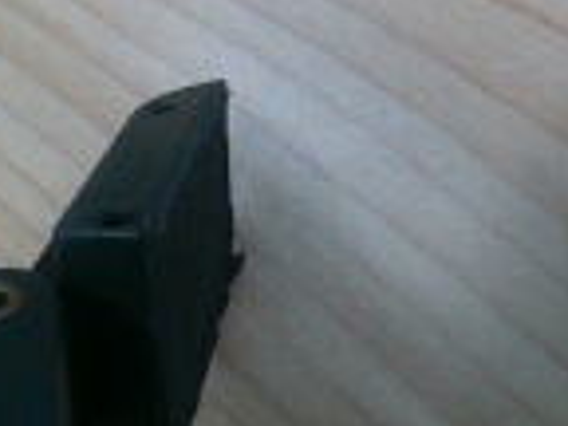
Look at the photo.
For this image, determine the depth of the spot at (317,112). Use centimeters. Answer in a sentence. I'd estimate 11.8 centimeters.
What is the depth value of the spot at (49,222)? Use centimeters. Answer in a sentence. I'd say 11.4 centimeters.
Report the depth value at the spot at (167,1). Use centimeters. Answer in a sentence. It's roughly 12.7 centimeters from the lens.
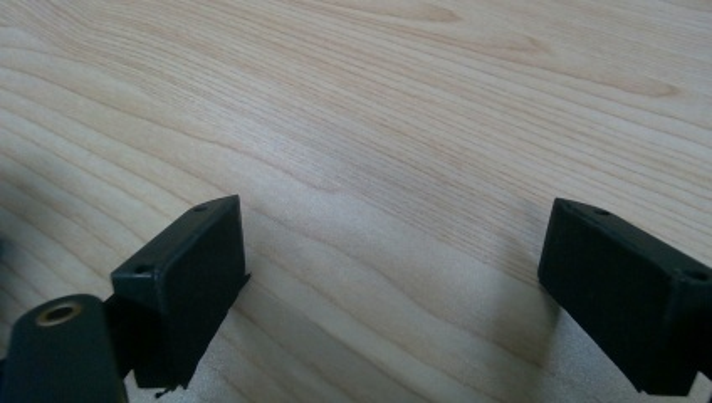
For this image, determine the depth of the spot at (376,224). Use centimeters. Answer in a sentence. I'd estimate 10.7 centimeters.
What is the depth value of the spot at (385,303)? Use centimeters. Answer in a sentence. I'd say 9.7 centimeters.
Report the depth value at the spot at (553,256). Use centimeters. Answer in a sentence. It's roughly 8.4 centimeters from the lens.
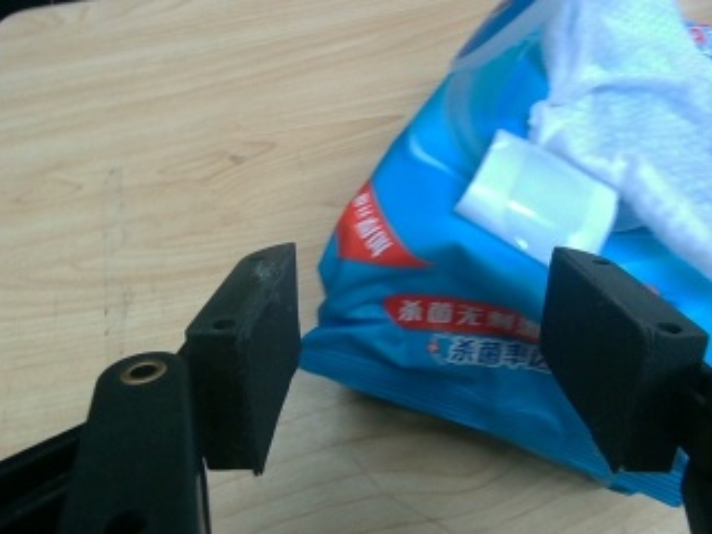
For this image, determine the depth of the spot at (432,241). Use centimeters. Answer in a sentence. I'd estimate 12.8 centimeters.
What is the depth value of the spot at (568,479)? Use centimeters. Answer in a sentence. I'd say 16.0 centimeters.
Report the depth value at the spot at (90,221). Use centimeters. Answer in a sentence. It's roughly 23.8 centimeters from the lens.
